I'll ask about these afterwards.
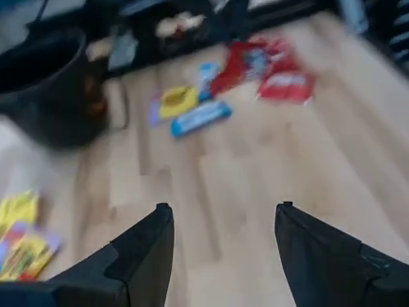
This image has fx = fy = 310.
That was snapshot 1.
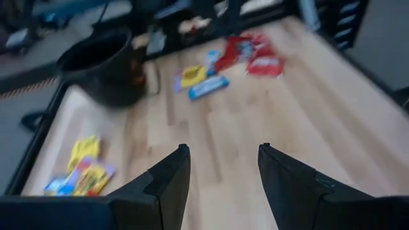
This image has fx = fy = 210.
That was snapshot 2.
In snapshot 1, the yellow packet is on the left.
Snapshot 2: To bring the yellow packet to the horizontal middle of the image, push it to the right.
